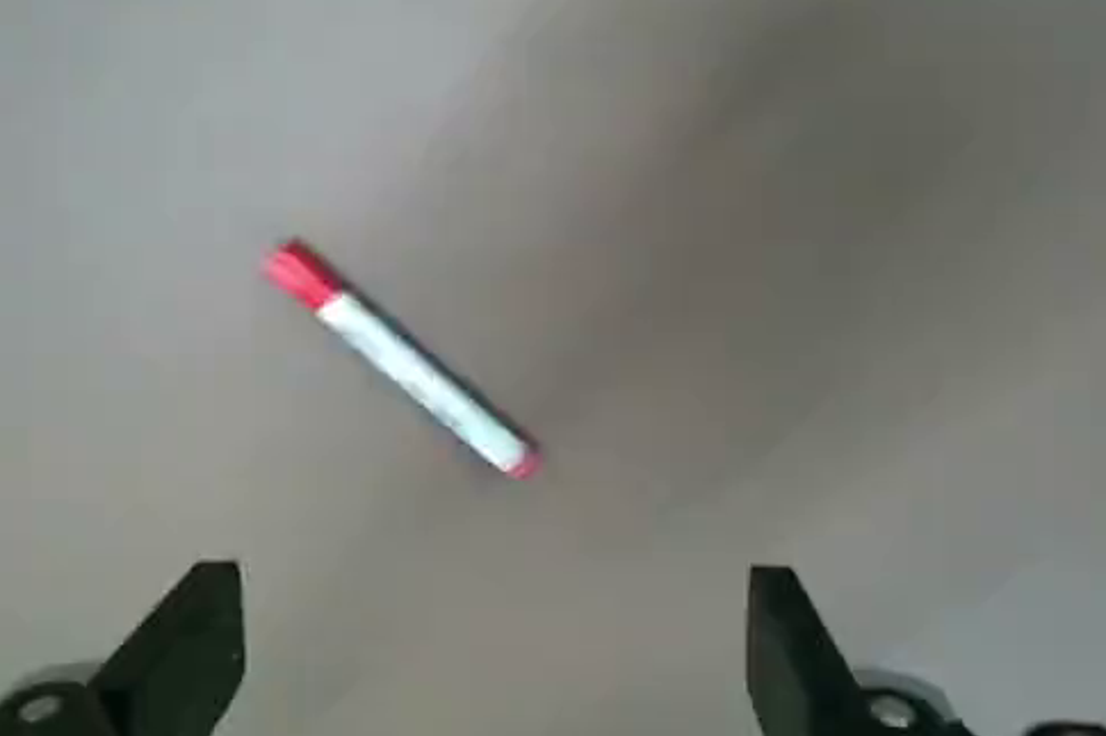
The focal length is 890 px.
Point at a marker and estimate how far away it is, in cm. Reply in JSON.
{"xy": [293, 267], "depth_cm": 36.3}
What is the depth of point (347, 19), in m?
0.342
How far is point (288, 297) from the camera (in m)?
0.375
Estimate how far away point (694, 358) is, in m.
0.383
